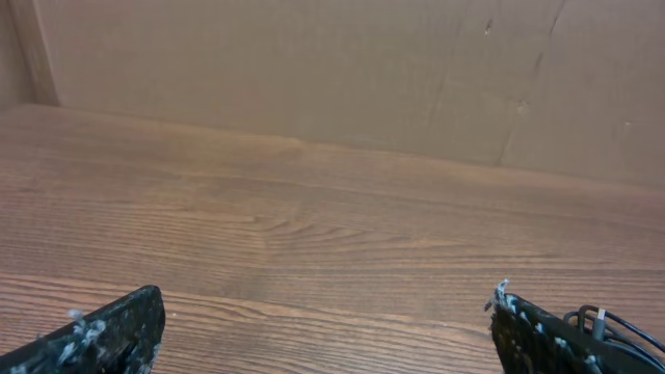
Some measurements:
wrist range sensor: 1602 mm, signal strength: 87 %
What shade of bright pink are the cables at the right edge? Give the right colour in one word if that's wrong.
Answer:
Black
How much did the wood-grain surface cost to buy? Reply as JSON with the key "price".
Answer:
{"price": "can't tell from the photo"}
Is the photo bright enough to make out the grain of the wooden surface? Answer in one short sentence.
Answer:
Yes, the light is bright enough to show the wood grain clearly.
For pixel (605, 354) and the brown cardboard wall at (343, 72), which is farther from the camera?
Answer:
The brown cardboard wall at (343, 72).
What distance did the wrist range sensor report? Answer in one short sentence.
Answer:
The wrist range sensor reported 1602 mm.
